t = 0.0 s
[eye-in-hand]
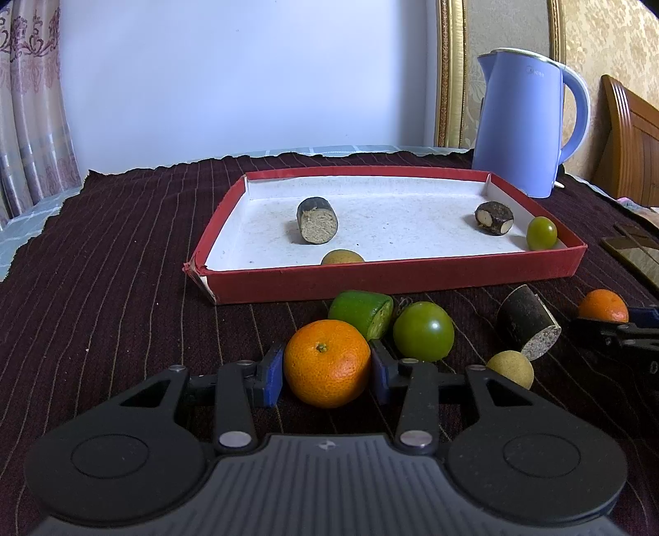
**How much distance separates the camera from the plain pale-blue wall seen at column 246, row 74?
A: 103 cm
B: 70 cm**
B: 70 cm

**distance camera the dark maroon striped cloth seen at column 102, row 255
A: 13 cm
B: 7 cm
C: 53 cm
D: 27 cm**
D: 27 cm

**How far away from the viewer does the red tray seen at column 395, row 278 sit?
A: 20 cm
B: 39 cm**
A: 20 cm

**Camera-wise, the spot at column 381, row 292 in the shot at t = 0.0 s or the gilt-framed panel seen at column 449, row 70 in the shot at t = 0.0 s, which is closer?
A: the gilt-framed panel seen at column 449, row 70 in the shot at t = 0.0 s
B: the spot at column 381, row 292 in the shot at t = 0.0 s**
B: the spot at column 381, row 292 in the shot at t = 0.0 s

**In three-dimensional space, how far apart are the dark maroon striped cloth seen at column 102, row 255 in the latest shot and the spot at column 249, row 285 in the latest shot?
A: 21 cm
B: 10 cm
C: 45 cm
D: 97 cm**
A: 21 cm

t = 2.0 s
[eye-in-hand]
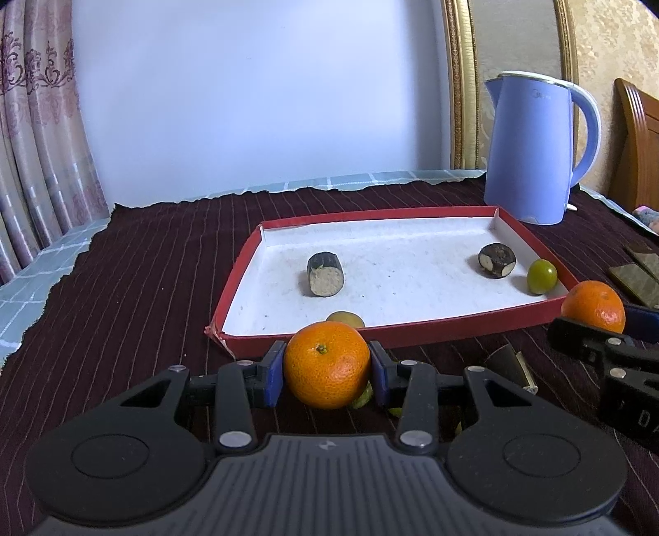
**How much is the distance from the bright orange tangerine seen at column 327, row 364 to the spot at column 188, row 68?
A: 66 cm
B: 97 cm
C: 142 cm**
B: 97 cm

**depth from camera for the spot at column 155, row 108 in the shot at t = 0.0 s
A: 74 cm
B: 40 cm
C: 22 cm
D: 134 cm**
A: 74 cm

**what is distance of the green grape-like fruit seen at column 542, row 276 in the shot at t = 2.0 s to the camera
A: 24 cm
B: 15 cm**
A: 24 cm

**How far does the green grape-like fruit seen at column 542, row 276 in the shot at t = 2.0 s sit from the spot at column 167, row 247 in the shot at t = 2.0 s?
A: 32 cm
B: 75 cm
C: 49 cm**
C: 49 cm

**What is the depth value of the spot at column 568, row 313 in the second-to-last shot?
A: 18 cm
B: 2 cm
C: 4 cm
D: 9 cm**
A: 18 cm

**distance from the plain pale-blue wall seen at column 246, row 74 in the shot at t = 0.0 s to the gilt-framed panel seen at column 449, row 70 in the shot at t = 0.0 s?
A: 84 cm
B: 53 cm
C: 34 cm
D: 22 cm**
B: 53 cm

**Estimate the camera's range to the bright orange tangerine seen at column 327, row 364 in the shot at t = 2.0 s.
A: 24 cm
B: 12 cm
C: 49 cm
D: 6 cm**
B: 12 cm

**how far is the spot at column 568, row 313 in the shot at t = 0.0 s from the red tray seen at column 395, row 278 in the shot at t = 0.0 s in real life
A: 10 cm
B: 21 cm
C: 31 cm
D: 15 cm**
D: 15 cm

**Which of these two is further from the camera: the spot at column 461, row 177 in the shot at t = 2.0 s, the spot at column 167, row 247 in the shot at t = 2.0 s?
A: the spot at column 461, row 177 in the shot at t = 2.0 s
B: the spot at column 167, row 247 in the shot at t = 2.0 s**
A: the spot at column 461, row 177 in the shot at t = 2.0 s

